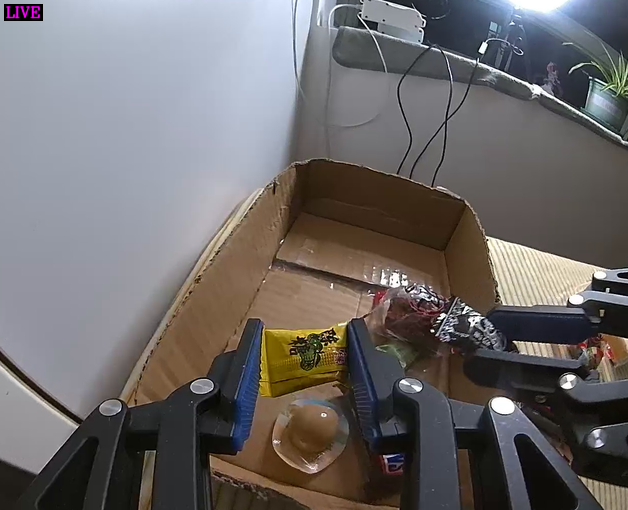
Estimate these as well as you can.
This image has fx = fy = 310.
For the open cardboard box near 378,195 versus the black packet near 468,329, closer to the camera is the black packet.
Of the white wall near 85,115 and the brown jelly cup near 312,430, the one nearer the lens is the white wall.
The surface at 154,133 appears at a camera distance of 6.3 in.
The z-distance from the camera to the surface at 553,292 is 10.9 in.
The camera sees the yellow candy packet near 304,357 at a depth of 4.3 in.
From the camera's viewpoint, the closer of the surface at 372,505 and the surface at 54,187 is the surface at 54,187.
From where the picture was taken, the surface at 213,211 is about 11.4 in away.
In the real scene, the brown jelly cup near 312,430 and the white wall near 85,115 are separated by 7.4 in, point to point.
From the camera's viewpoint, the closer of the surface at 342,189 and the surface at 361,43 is the surface at 342,189.
